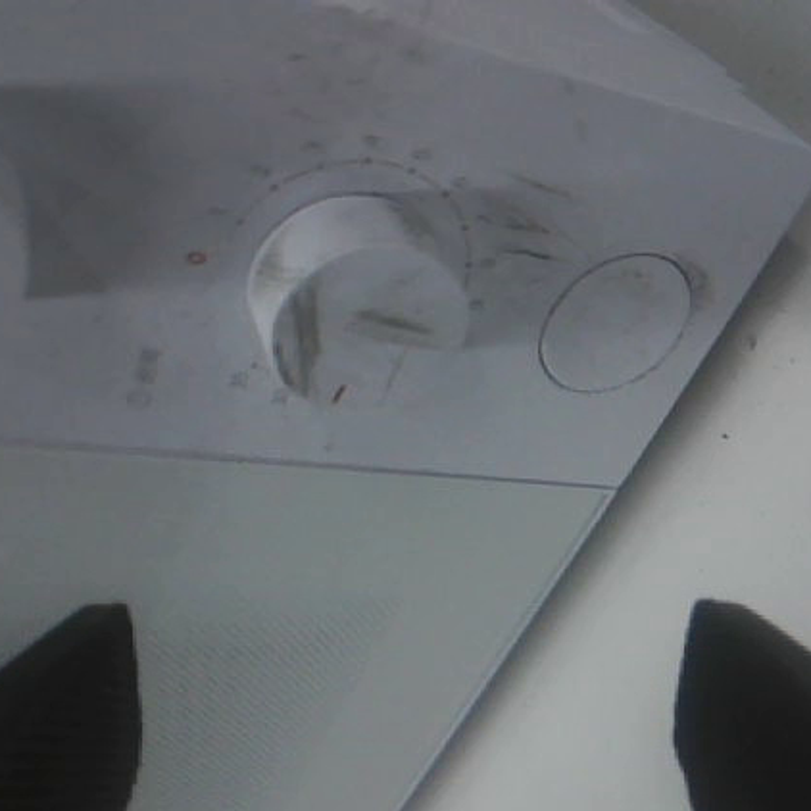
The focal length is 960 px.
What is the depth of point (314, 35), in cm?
14.9
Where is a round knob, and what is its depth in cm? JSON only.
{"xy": [354, 287], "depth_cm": 16.1}
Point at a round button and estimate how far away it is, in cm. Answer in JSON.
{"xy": [615, 327], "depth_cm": 20.7}
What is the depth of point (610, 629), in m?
0.27
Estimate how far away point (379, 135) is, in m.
0.16
